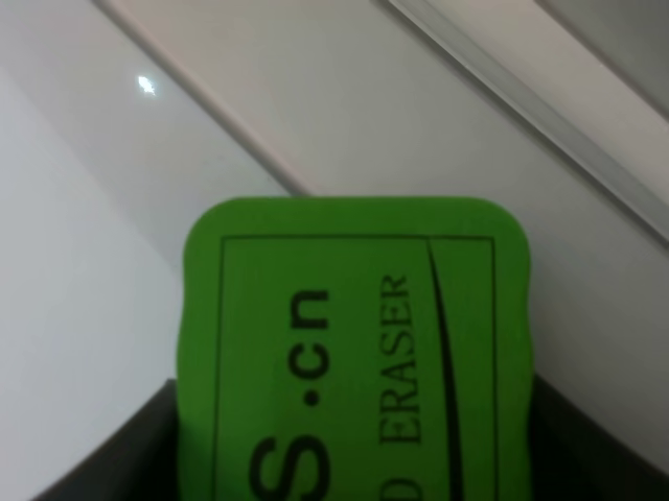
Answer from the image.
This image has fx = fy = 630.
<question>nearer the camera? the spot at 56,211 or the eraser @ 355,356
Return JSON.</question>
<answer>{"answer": "eraser @ 355,356"}</answer>
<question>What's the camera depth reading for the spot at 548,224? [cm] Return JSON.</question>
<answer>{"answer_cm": 12.2}</answer>
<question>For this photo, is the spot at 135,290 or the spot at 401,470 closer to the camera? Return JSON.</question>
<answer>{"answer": "spot at 401,470"}</answer>
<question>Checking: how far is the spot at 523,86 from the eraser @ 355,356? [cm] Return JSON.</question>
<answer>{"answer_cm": 6.3}</answer>
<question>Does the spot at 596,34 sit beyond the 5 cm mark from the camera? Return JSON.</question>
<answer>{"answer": true}</answer>
